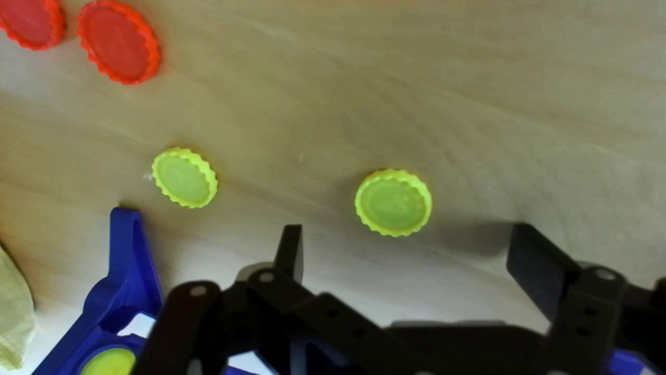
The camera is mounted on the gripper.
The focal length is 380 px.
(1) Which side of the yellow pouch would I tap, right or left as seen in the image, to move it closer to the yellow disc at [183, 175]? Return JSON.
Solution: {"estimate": "left"}
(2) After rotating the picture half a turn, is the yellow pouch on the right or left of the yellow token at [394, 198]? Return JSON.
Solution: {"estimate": "right"}
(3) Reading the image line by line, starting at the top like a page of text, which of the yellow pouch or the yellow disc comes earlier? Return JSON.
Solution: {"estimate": "the yellow disc"}
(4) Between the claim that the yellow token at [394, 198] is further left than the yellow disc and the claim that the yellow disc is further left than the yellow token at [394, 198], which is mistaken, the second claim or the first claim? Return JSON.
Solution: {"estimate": "the first claim"}
